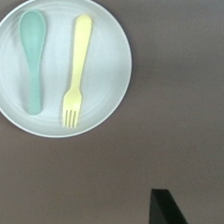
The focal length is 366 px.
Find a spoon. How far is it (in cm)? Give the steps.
Pixel: (33, 58)
Edges: (32, 10), (32, 114)
Apparent span = 114 - 10 = 104 px
Actual span: about 14.7 cm
Depth = focal length * actual span / apparent span = 366 * 14.7 / 104 = 51.7 cm
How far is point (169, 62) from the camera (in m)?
0.542
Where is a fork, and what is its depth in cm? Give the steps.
Pixel: (78, 68)
Edges: (68, 127), (85, 14)
Apparent span = sqrt((85 - 68)^2 + (127 - 14)^2) = 114 px
Actual span: about 16.4 cm
Depth = focal length * actual span / apparent span = 366 * 16.4 / 114 = 52.7 cm
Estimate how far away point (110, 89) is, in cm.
53.1
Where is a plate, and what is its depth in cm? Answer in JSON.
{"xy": [58, 115], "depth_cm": 53.3}
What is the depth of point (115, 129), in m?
0.553
